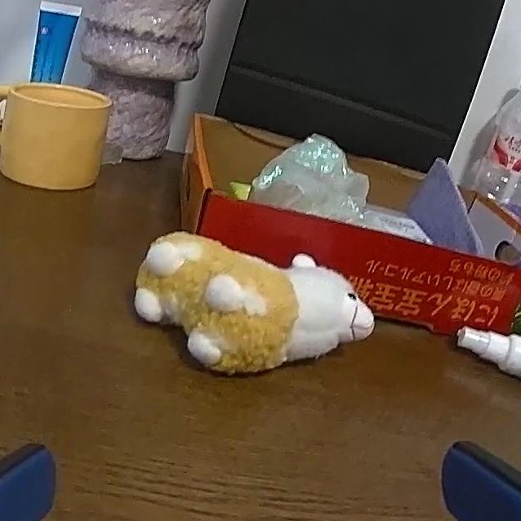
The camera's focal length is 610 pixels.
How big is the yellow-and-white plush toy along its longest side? Approx. 13.8 cm.
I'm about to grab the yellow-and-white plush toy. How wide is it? Approx. 5.9 cm.
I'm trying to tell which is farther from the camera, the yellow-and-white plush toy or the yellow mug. The yellow mug.
